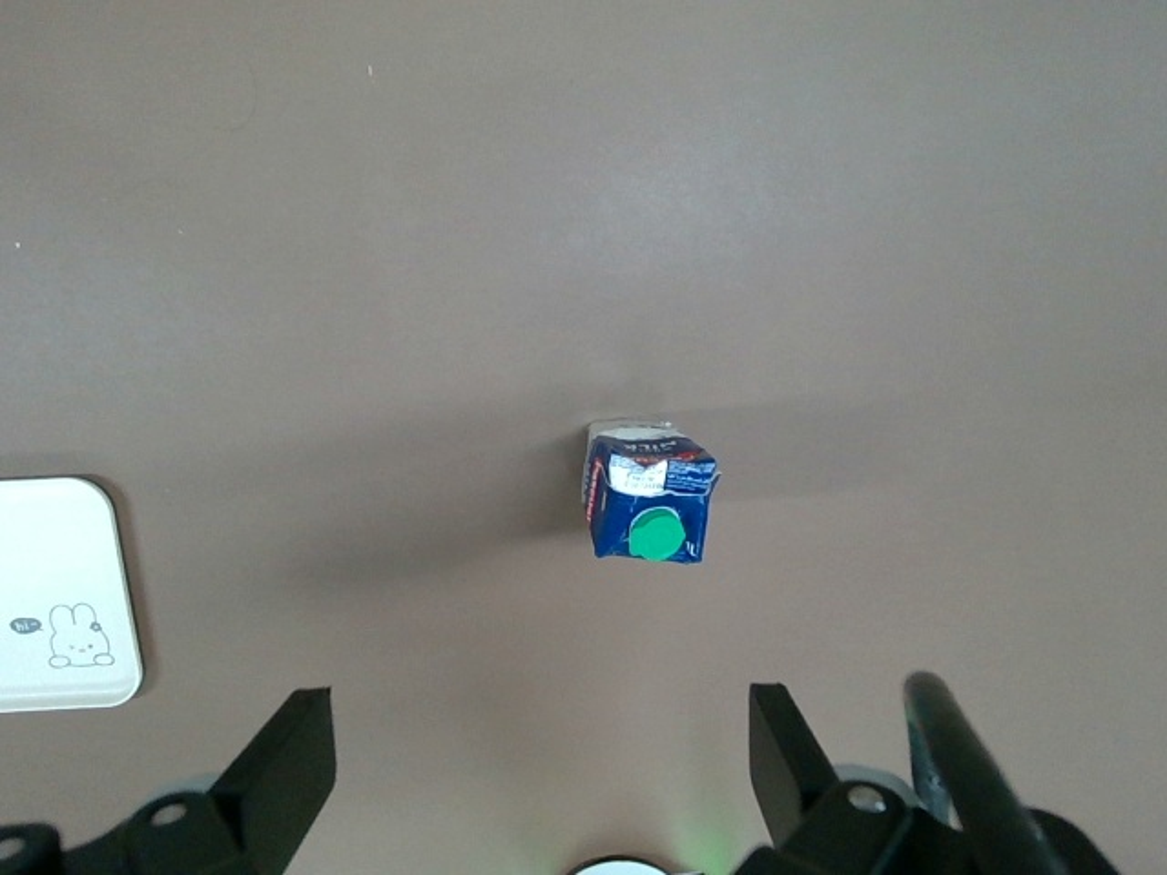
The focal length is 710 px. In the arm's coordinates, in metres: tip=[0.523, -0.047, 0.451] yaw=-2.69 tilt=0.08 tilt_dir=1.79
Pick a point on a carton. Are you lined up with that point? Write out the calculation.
Carton: at (646, 494)
Going straight down, the gripper lands at: (579, 408)
Offset right in the image ≈ 0.043 m
Offset up in the image ≈ -0.021 m
Image right, in the arm's axes = (cos(yaw), sin(yaw)) = (cos(-2.69), sin(-2.69)) = (-0.900, -0.436)
Image up, in the arm's axes = (-sin(yaw), cos(yaw)) = (0.436, -0.900)
Move = offset right · image right + offset up · image up = 0.043 · (-0.900, -0.436) + (-0.021) · (0.436, -0.900) = (-0.048, 0.000) m
New position = tip + move = (0.523, -0.047) + (-0.048, 0.000) = (0.475, -0.047) m
Distance to move = √((-0.048)² + 0.000²) = 0.048 m
Lined up (within 0.02 m)? 0.048 ≥ 0.02, so no
